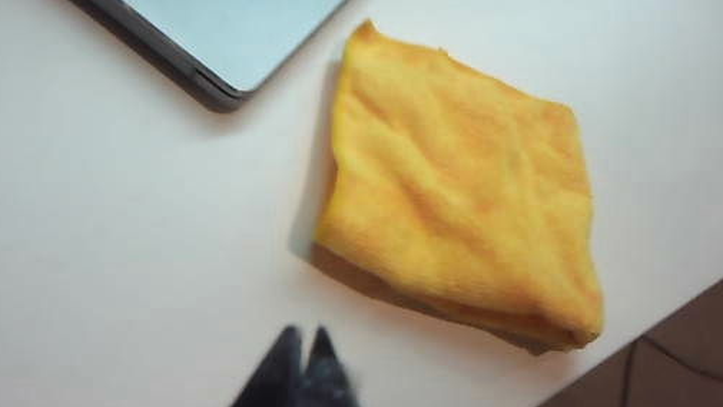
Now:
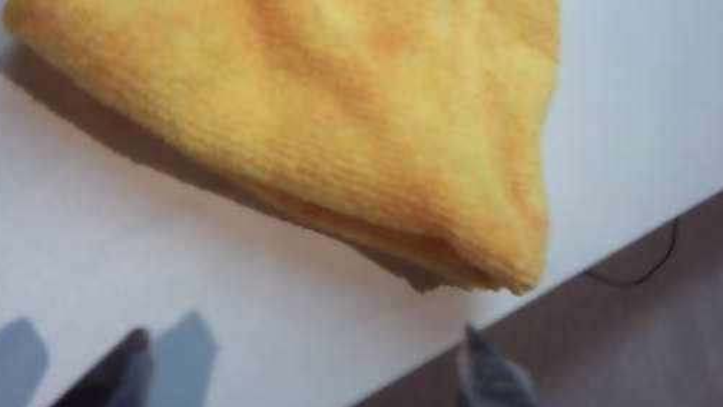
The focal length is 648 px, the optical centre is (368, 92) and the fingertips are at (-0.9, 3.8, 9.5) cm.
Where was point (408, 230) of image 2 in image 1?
[518, 312]
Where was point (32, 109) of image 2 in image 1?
[323, 278]
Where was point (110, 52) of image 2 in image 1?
[364, 242]
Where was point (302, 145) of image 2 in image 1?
[454, 273]
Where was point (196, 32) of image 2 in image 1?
[393, 224]
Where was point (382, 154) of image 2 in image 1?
[496, 270]
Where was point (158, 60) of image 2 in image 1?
[382, 242]
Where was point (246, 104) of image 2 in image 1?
[423, 256]
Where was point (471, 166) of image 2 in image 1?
[547, 270]
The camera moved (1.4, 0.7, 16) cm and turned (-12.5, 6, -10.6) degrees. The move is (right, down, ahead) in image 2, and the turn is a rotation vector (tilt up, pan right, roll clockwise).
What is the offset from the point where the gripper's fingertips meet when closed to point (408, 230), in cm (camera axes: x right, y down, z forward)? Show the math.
Match in image 1: (518, 312)
Lens distortion: small
With the camera's turn undone = (518, 312) rotated by (12.5, -6, 10.6) degrees = (415, 177)
Disparity in y = 177 − 230 = -53 px
Pixels from centre = 177 − 92 = 85 px
Depth = (focal length × move down − pixels from centre × move ahead) / disparity = (648 × 0.7 − 85 × 16) / (-53) = (453.6 − 1360) / (-53) = -906.4 / (-53) = 17.1 cm
Right of the camera = (x − centre x) × depth / focal length = (408 − 368) × 17.1 / 648 = 1.1 cm
Down from the camera = (y − centre y) × depth / focal length = (230 − 92) × 17.1 / 648 = 3.6 cm
Offset = (right, down, depth) − fingertips = (1.1, 3.6, 17.1) − (-0.9, 3.8, 9.5) = (2.0, -0.2, 7.6) cm
Between the fingers? no
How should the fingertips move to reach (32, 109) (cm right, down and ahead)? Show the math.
Match in image 1: (323, 278)
Lens distortion: small
With the camera's turn undone = (323, 278) rotated by (12.5, -6, 10.6) degrees = (237, 117)
Disparity in x = 237 − 32 = 205 px
Pixels from centre = 237 − 368 = -131 px
Depth = (focal length × move right − pixels from centre × move ahead) / disparity = (648 × 1.4 − (-131) × 16) / 205 = (907.2 − (-2096)) / 205 = 3003.2 / 205 = 14.6 cm
Right of the camera = (x − centre x) × depth / focal length = (32 − 368) × 14.6 / 648 = -7.6 cm
Down from the camera = (y − centre y) × depth / focal length = (109 − 92) × 14.6 / 648 = 0.4 cm
Offset = (right, down, depth) − fingertips = (-7.6, 0.4, 14.6) − (-0.9, 3.8, 9.5) = (-6.7, -3.4, 5.1) cm
Between the fingers? no
